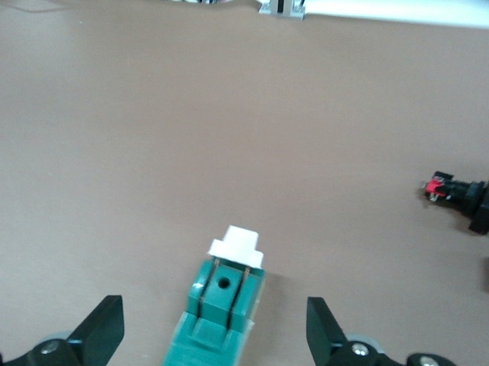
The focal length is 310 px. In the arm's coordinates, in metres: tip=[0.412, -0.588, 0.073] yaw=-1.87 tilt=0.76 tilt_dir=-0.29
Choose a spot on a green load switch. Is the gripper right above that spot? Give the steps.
Green load switch: pixel (214, 325)
Where the gripper would land: (221, 339)
Error right in the image: about -0.004 m
Error up in the image: about 0.009 m
Image right, in the arm's axes = (cos(yaw), sin(yaw)) = (cos(-1.87), sin(-1.87)) = (-0.295, -0.956)
Image up, in the arm's axes = (-sin(yaw), cos(yaw)) = (0.956, -0.295)
Move = error right * image right + error up * image up = -0.004 * (-0.295, -0.956) + 0.009 * (0.956, -0.295) = (0.010, 0.001) m
New position = tip + move = (0.412, -0.588) + (0.010, 0.001) = (0.422, -0.587) m
Length of the move = sqrt(0.010^2 + 0.001^2) = 0.010 m
Lined up (within 0.02 m)? 0.010 < 0.02, so yes
